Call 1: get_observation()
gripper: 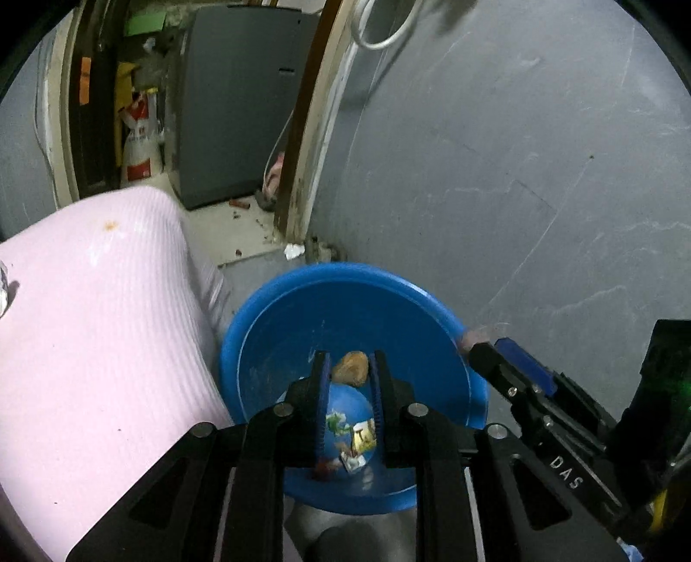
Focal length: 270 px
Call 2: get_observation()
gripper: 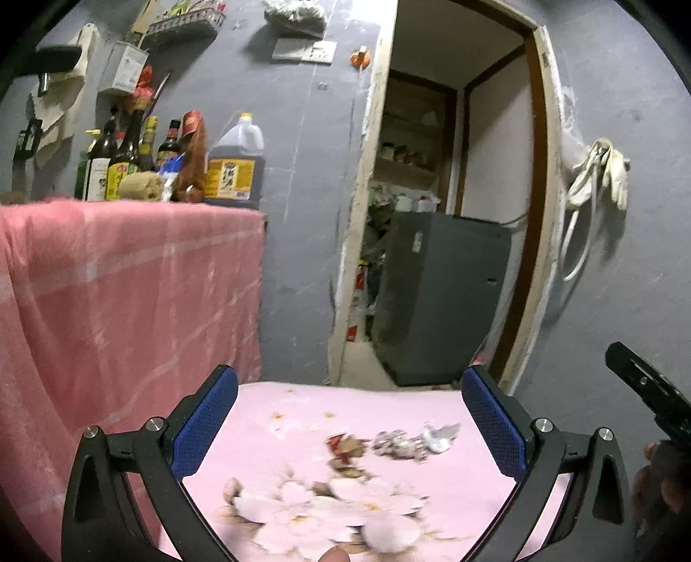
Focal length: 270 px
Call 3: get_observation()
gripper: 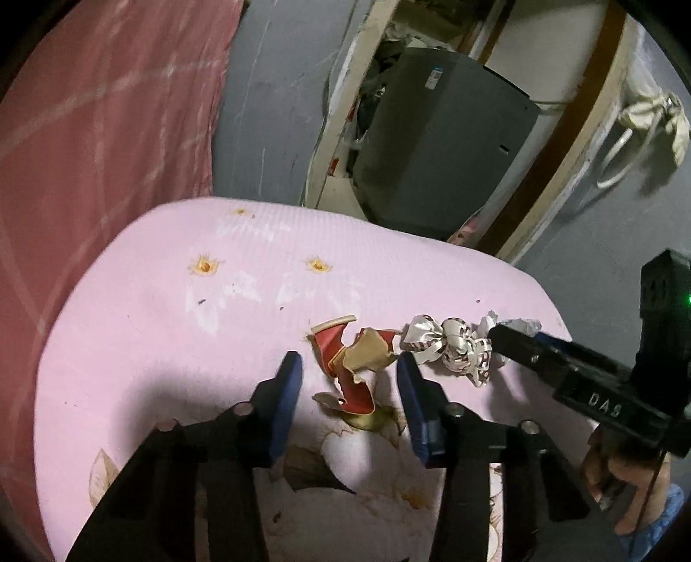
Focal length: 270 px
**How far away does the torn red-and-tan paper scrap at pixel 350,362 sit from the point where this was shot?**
11.4 cm

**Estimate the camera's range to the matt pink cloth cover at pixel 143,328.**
9.7 cm

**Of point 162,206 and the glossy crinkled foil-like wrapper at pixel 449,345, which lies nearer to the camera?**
the glossy crinkled foil-like wrapper at pixel 449,345

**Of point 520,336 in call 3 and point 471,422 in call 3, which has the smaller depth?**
point 471,422 in call 3

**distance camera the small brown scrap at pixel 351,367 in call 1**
12.1 cm

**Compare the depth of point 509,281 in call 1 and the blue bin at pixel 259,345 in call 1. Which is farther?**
point 509,281 in call 1

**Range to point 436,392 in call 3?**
8.7 cm

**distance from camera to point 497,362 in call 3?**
16.7 cm

